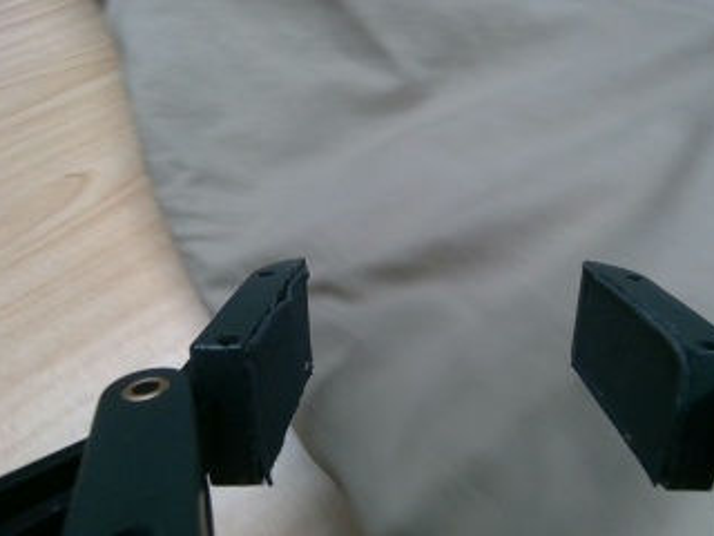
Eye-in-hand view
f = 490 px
Query: Tell me how far into the scene the point at (x=353, y=378) sits, measured from the camera. Say it as you would aloud.
Result: One hundred twenty-four millimetres
Query: How far off is the point at (x=353, y=378) from the point at (x=358, y=385)? Say it as you would aloud.
Result: Two millimetres
Query: Depth-wise, which is further back, the point at (x=358, y=385) or the point at (x=123, y=164)?
Result: The point at (x=123, y=164)
Query: Tell me the distance between the camera and the point at (x=10, y=30). Say it as you would aloud.
Result: Two hundred thirty-seven millimetres
